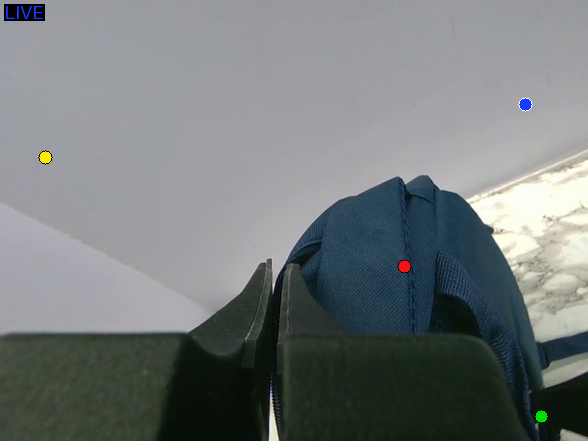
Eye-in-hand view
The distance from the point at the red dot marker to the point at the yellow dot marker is fifty-four centimetres.
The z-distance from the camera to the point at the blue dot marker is fifty-three centimetres.
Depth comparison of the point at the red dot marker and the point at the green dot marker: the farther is the point at the green dot marker.
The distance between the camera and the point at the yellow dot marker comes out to fifty centimetres.
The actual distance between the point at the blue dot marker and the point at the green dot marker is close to forty-five centimetres.
